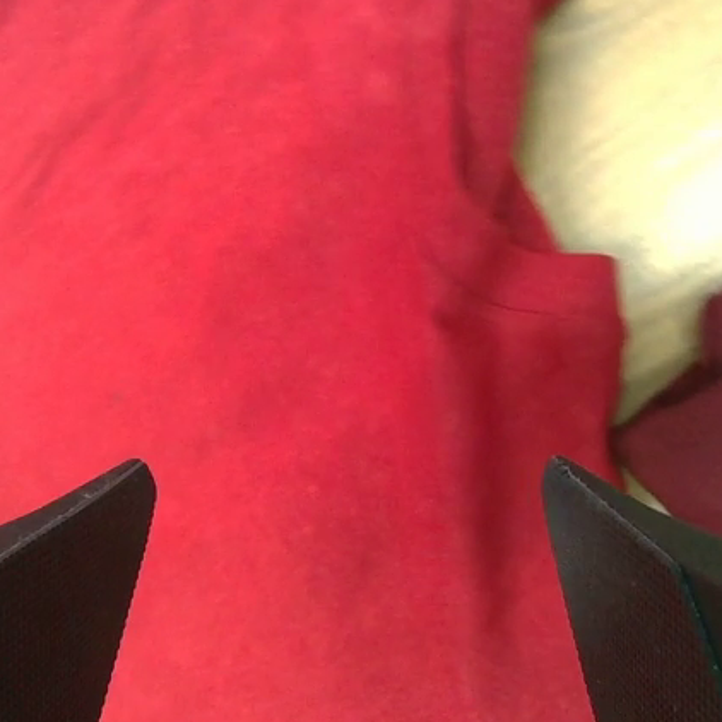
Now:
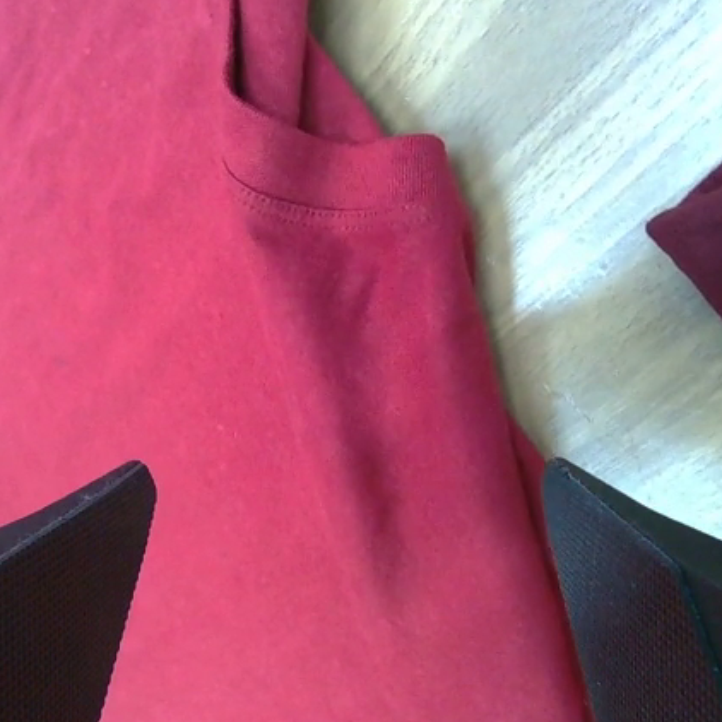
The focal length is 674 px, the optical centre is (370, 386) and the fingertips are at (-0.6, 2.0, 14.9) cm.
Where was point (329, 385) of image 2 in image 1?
[467, 474]
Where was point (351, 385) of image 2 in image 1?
[487, 476]
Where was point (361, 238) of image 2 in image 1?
[528, 338]
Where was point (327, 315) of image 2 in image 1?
[479, 405]
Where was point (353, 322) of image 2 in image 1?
[503, 417]
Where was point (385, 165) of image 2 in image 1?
[566, 279]
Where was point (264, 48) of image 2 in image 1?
[481, 148]
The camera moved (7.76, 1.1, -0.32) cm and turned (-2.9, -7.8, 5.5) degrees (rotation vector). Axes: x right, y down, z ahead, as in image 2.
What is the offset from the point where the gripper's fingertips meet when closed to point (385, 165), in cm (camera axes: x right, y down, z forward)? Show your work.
In image 1: (566, 279)
Lens distortion: small
With the camera's turn undone = (566, 279) rotated by (2.9, 7.8, -5.5) degrees = (659, 213)
Parallax in x = 659 − 385 = 274 px
Pixels from centre = 659 − 370 = 289 px
Depth = (focal length × move right − pixels from centre × move ahead) / parallax = (674 × 7.76 − 289 × (-0.32)) / 274 = (5230.24 − (-92.48)) / 274 = 5322.72 / 274 = 19.4 cm
Right of the camera = (x − centre x) × depth / focal length = (385 − 370) × 19.4 / 674 = 0.4 cm
Down from the camera = (y − centre y) × depth / focal length = (165 − 386) × 19.4 / 674 = -6.4 cm
From the fingertips = (right, down, depth) − fingertips = (0.4, -6.4, 19.4) − (-0.6, 2.0, 14.9) = (1.0, -8.4, 4.5) cm
Between the fingers? no
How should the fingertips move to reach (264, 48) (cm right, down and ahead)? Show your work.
In image 1: (481, 148)
Lens distortion: small
With the camera's turn undone = (481, 148) rotated by (2.9, 7.8, -5.5) degrees = (555, 86)
Parallax in x = 555 − 264 = 291 px
Pixels from centre = 555 − 370 = 185 px
Depth = (focal length × move right − pixels from centre × move ahead) / parallax = (674 × 7.76 − 185 × (-0.32)) / 291 = (5230.24 − (-59.2)) / 291 = 5289.44 / 291 = 18.2 cm
Right of the camera = (x − centre x) × depth / focal length = (264 − 370) × 18.2 / 674 = -2.9 cm
Down from the camera = (y − centre y) × depth / focal length = (48 − 386) × 18.2 / 674 = -9.1 cm
From the fingertips = (right, down, depth) − fingertips = (-2.9, -9.1, 18.2) − (-0.6, 2.0, 14.9) = (-2.3, -11.1, 3.3) cm
Between the fingers? no
